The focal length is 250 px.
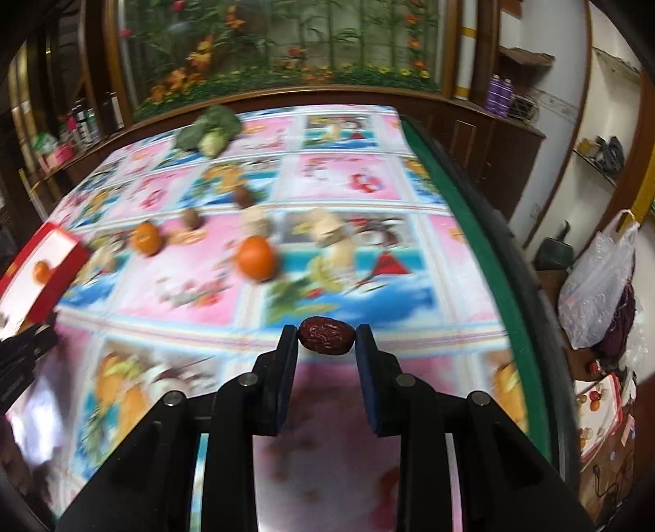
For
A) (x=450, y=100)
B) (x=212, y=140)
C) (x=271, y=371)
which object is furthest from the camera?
(x=450, y=100)

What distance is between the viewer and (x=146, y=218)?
253 millimetres

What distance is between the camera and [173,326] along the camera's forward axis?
159mm

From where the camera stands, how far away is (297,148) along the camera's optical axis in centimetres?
35.7

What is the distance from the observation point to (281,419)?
67 mm

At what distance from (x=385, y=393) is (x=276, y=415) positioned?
0.112ft

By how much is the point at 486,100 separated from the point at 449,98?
206mm

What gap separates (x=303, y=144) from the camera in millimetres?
366

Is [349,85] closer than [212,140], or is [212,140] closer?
[212,140]

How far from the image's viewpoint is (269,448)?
108mm

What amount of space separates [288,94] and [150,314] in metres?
1.150

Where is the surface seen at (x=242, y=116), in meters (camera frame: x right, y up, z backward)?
(-0.172, 0.323, -0.439)

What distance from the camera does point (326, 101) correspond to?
0.979 meters

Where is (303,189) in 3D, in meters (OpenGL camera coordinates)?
(-0.023, 0.089, -0.270)

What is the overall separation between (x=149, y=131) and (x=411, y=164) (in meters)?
1.440

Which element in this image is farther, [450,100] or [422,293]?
[450,100]

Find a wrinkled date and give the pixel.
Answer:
[326,334]

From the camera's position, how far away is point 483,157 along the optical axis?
991 mm
